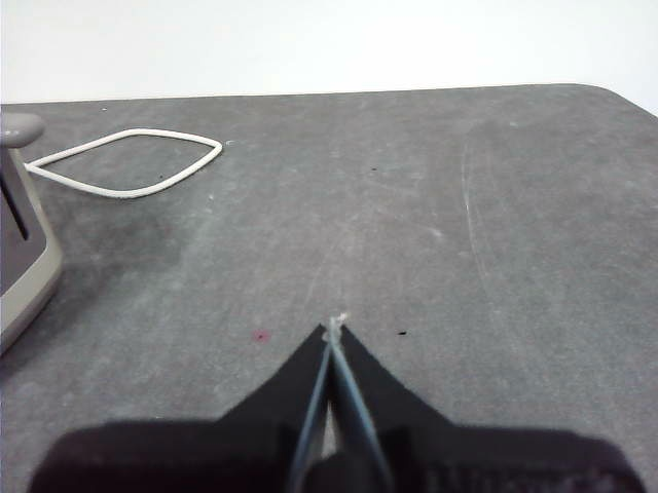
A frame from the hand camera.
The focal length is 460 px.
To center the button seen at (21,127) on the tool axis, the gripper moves 16.4cm left and 4.2cm up.
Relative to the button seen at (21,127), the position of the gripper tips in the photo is lower.
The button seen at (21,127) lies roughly 21.5cm from the fingertips.
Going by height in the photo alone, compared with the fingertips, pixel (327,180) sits higher.
